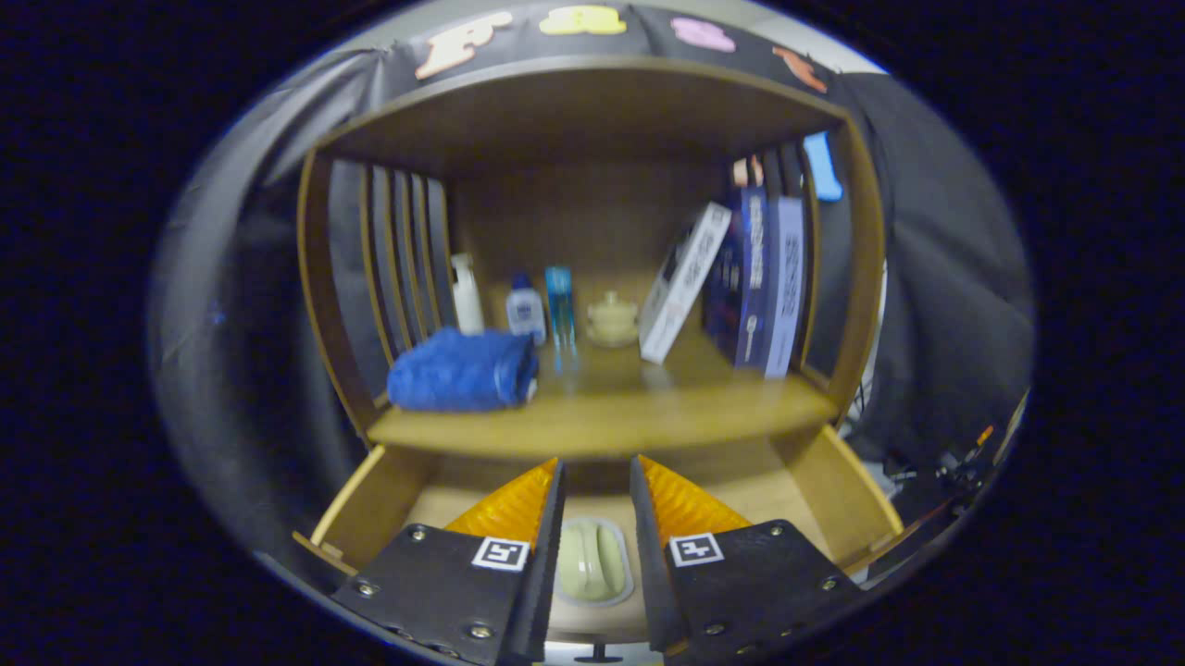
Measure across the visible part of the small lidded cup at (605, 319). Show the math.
True size ≈ 7.6 cm
Edges: (587, 319), (636, 319)
Size in pixels = 636 - 587 = 49 px
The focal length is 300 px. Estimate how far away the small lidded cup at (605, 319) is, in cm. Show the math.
Distance from the camera = focal length · true size / size in pixels = 300 · 7.6 / 49 = 46.5 cm
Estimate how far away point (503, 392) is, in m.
0.292
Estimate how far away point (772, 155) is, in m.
0.296
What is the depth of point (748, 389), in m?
0.324
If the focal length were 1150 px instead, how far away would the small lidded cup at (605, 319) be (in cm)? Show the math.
Distance from the camera = focal length · true size / size in pixels = 1150 · 7.6 / 49 = 178.4 cm
